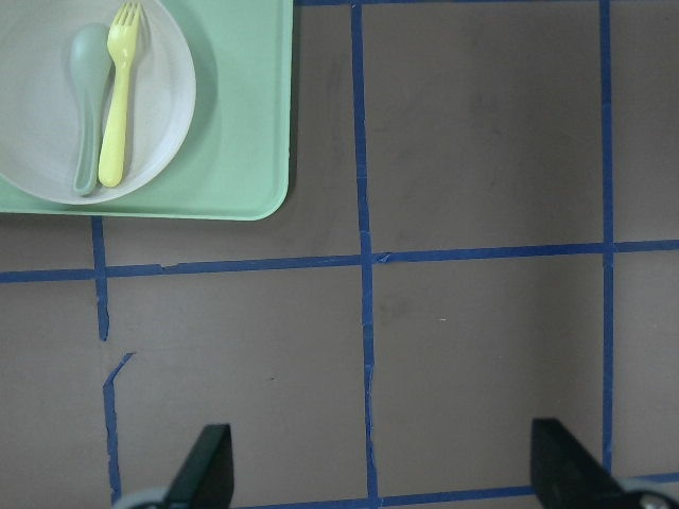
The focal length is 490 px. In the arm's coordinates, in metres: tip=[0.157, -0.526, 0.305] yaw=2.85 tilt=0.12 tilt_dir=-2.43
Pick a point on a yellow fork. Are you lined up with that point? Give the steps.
Yellow fork: pixel (123, 31)
Spot straight below the gripper: (336, 316)
Offset right in the picture: about -0.179 m
Offset up in the picture: about 0.254 m
Picture right, in the arm's axes = (cos(yaw), sin(yaw)) = (cos(2.85), sin(2.85)) = (-0.958, 0.287)
Picture up, in the arm's axes = (-sin(yaw), cos(yaw)) = (-0.287, -0.958)
Move = offset right * picture right + offset up * picture up = -0.179 * (-0.958, 0.287) + 0.254 * (-0.287, -0.958) = (0.099, -0.295) m
Target = tip + move = (0.157, -0.526) + (0.099, -0.295) = (0.256, -0.821) m
Distance to move = sqrt(0.099^2 + (-0.295)^2) = 0.311 m
Lined up (within 0.02 m)? 0.311 >= 0.02, so no
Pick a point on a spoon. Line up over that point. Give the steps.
Spoon: pixel (90, 58)
Spot straight below the gripper: (336, 316)
Offset right in the picture: about -0.212 m
Offset up in the picture: about 0.236 m
Picture right, in the arm's axes = (cos(yaw), sin(yaw)) = (cos(2.85), sin(2.85)) = (-0.958, 0.287)
Picture up, in the arm's axes = (-sin(yaw), cos(yaw)) = (-0.287, -0.958)
Move = offset right * picture right + offset up * picture up = -0.212 * (-0.958, 0.287) + 0.236 * (-0.287, -0.958) = (0.135, -0.287) m
Target = tip + move = (0.157, -0.526) + (0.135, -0.287) = (0.292, -0.813) m
Distance to move = sqrt(0.135^2 + (-0.287)^2) = 0.317 m
Lined up to begin with (within 0.02 m)? 0.317 >= 0.02, so no
